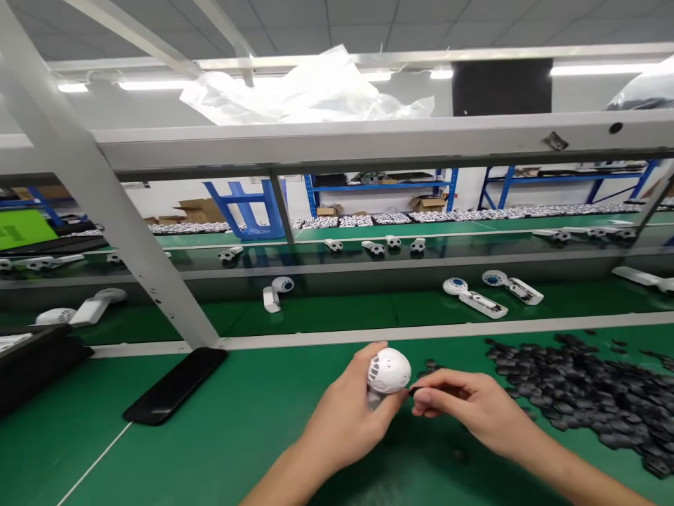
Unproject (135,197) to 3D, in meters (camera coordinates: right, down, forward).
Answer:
(-2.875, -1.057, 3.493)

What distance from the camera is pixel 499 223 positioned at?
7.063 feet

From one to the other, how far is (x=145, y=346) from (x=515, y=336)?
824mm

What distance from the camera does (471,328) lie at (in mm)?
466

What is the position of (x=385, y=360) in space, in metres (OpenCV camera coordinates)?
(0.062, 0.179, 0.268)

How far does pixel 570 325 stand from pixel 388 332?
414mm

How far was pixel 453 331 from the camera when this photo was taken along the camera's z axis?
1.520 ft

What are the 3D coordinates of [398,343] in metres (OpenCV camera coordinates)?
(0.132, 0.255, 0.449)

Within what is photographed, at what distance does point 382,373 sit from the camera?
0.256 m

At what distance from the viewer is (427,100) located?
379mm

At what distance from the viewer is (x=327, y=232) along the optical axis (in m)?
2.341

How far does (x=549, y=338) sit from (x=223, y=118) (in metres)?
0.776

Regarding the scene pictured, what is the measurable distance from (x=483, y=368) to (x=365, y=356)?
0.263 meters

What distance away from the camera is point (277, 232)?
4.290 ft

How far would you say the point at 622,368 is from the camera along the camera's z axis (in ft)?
1.073

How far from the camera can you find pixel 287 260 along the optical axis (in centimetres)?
140.8
